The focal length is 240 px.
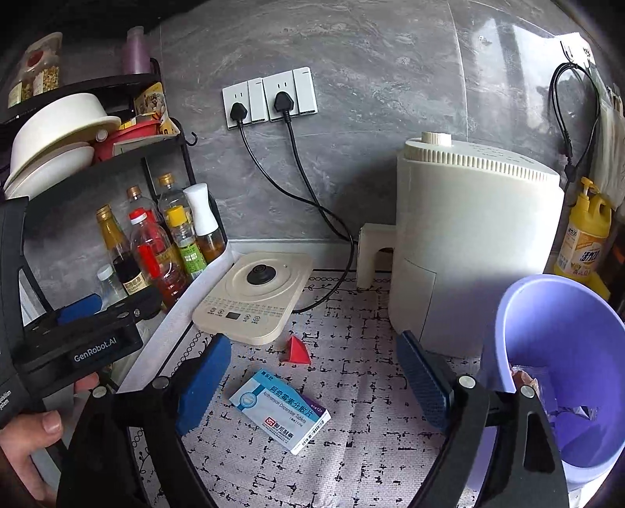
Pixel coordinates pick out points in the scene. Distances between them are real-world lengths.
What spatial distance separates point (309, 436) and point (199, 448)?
0.466ft

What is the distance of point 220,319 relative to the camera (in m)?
0.36

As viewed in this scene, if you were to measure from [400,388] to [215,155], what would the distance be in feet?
1.73

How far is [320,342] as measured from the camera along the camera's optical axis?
0.34 metres

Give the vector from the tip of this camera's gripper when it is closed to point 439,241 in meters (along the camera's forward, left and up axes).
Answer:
(0.076, -0.120, 0.062)

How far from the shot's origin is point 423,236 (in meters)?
0.22

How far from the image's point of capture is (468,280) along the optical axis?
20.5cm

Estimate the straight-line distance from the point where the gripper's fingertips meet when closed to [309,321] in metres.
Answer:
0.26

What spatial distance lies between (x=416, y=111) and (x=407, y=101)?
0.02m

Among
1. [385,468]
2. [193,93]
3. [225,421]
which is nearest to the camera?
[385,468]

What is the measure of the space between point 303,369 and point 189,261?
0.32m

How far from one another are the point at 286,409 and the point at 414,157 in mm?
294

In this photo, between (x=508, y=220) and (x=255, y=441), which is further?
(x=255, y=441)

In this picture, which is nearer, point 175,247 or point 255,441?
point 255,441

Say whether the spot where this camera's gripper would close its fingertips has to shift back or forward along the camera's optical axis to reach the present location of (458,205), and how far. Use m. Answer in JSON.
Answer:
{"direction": "forward", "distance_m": 0.047}

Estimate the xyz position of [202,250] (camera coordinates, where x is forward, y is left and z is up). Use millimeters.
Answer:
(473, 235, 37)

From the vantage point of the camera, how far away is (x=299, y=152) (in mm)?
400

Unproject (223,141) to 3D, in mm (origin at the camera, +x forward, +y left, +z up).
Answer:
(413, 180, 256)

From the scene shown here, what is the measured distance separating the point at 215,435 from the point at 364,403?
0.19 metres

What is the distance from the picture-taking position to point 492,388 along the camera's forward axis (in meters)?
0.10

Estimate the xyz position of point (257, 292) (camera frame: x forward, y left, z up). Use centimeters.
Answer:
(41.3, 9.6, -4.4)

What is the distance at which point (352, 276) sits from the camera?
0.47 metres

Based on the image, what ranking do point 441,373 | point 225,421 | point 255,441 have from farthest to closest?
point 225,421 > point 255,441 > point 441,373

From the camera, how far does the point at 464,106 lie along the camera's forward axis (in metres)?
0.27

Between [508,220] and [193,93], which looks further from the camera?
[193,93]

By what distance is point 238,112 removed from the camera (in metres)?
0.35

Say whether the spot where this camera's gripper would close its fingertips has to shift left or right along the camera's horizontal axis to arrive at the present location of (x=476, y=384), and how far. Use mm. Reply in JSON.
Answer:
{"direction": "right", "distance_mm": 57}
